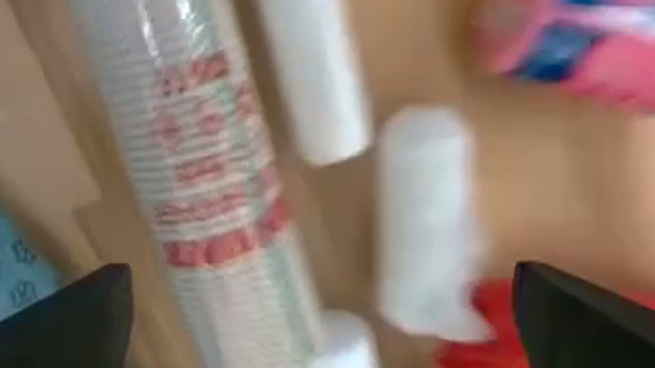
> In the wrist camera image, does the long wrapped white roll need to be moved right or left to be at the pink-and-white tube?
right
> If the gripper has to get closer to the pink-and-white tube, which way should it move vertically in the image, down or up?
up
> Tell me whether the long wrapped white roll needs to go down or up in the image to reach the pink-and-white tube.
up
